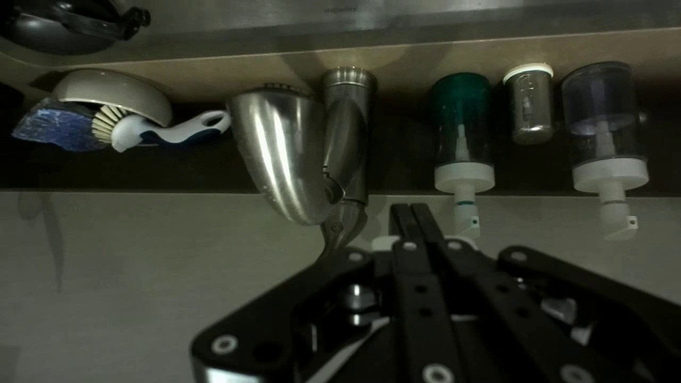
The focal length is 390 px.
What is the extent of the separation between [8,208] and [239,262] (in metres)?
0.370

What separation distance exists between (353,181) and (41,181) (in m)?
0.471

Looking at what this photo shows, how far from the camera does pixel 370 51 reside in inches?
15.15

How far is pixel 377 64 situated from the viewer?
40.2 cm

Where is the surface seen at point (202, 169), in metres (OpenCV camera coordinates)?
(-0.190, -0.031, 0.524)

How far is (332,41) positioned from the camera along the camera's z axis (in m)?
0.389

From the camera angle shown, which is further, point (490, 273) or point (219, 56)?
point (219, 56)

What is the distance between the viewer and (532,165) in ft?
1.451

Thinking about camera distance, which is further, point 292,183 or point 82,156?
point 82,156

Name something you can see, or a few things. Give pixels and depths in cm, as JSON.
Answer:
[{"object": "faucet handle", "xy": [345, 223], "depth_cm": 37.6}, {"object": "spout", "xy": [282, 155], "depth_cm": 19.3}]

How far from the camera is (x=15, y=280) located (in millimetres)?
543

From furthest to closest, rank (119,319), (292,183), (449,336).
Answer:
1. (119,319)
2. (292,183)
3. (449,336)

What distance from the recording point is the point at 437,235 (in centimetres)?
14.1

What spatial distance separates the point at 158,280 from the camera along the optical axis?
1.686 feet

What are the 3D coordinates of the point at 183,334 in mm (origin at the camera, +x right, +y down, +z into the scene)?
(-201, 179, 491)

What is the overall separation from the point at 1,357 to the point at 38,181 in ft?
0.782

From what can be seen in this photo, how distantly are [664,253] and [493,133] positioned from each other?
0.803 feet

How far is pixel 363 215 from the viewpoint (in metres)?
0.389
